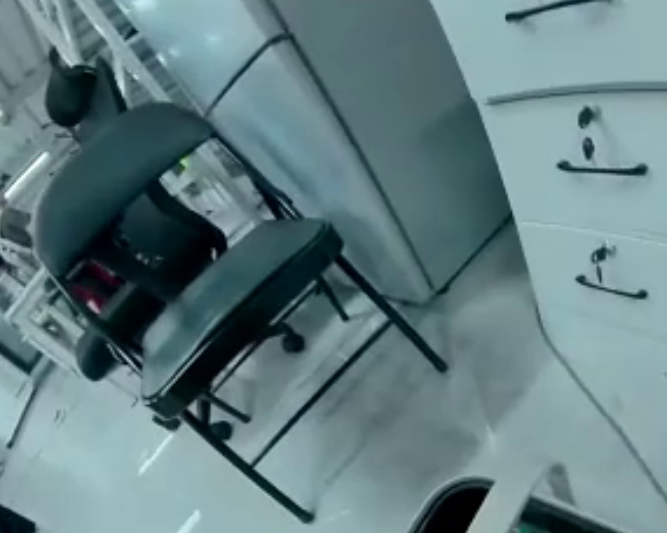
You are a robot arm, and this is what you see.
Give the depth of the drawers at [612, 87] relative to the camera.
Answer:
0.30m
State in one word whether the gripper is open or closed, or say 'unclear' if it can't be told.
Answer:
Unclear
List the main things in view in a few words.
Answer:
Folding chair, office chair, refrigerator-like cabinet, white drawers, keys
Determine whether the spot at pixel [150, 438] or the spot at pixel [485, 349] is closer to the camera.
Answer:
the spot at pixel [485, 349]
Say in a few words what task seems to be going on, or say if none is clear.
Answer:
No clear task visible
